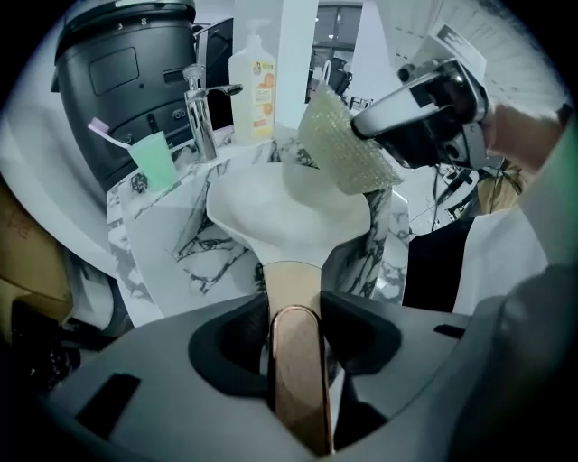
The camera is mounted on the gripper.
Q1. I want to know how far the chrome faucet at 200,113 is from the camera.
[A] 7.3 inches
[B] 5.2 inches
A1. A

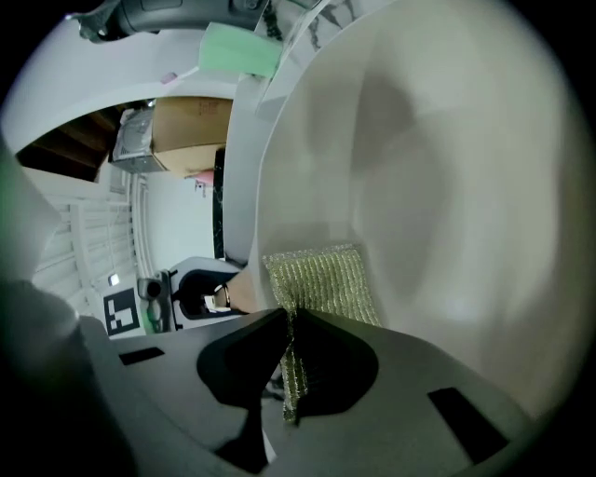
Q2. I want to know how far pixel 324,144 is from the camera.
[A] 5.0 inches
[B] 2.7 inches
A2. A

